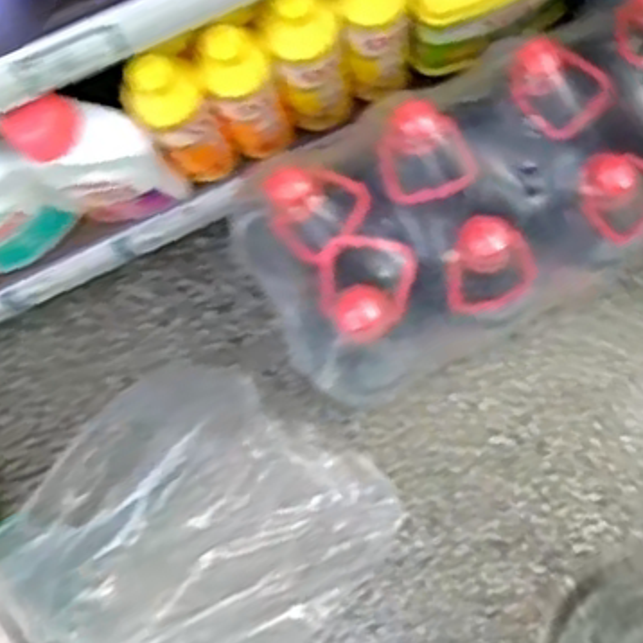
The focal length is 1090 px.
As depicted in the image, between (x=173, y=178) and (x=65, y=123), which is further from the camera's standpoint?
(x=173, y=178)

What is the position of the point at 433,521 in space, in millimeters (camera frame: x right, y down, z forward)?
(110, 191, 1082)

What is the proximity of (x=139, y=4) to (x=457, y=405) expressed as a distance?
55.9 cm

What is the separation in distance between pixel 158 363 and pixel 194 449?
23.3 cm

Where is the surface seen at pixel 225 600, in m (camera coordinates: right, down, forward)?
(-0.079, 0.231, 0.961)

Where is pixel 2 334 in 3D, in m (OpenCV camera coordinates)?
(-0.323, 0.011, 1.148)

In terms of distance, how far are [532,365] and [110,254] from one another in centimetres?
42.6

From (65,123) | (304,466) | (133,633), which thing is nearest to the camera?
(65,123)

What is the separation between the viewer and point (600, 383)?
42.52 inches

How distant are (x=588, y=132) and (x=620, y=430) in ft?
1.251

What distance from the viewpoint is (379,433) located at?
109.5 cm

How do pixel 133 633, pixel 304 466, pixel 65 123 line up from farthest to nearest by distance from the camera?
pixel 304 466, pixel 133 633, pixel 65 123

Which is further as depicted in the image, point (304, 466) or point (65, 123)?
point (304, 466)

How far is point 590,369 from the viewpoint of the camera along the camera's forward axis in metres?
1.083

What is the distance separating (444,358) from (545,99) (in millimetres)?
348

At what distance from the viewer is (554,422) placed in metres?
1.088

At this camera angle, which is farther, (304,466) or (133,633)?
(304,466)

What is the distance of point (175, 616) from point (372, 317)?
0.313m

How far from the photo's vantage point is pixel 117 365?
1.121 metres

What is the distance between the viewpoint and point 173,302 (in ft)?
3.664

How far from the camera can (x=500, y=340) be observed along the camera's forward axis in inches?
43.35

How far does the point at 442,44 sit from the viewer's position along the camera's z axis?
89.4cm

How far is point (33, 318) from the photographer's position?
1.141 meters
